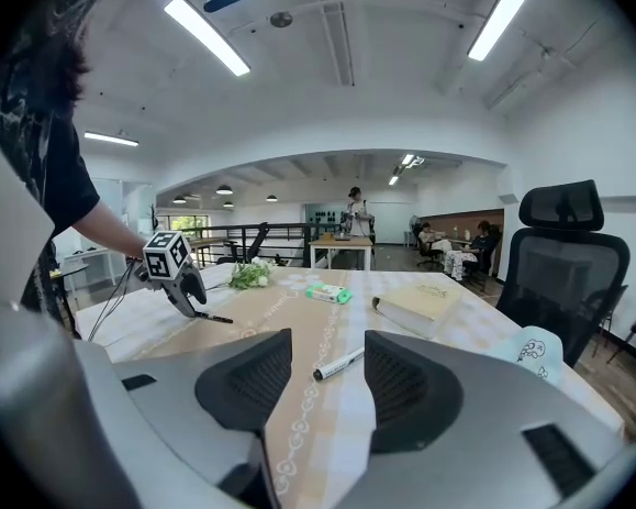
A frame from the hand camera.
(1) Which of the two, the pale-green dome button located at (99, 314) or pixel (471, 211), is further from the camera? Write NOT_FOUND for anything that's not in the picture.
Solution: NOT_FOUND
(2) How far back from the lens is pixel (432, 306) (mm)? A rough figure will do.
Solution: About 305 mm.
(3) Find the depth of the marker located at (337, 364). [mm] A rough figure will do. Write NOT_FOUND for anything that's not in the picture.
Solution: Roughly 219 mm from the viewpoint.
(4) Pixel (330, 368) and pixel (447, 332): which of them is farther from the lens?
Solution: Probably pixel (447, 332).
